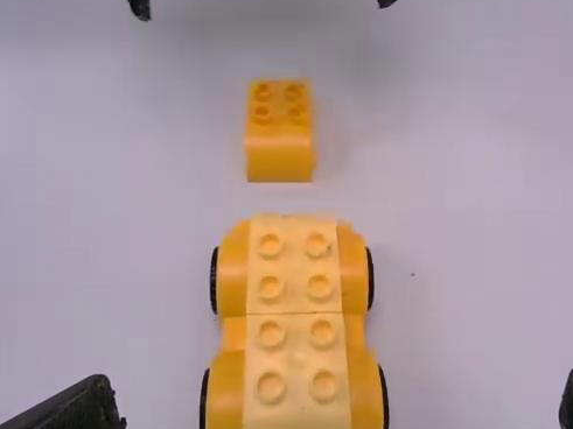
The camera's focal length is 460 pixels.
Width of the block at (279,133) please. Round it. Answer: approximately 0.03 m
what is distance of the black wheel at (385,400) to the camera
Round it. Answer: approximately 0.15 m
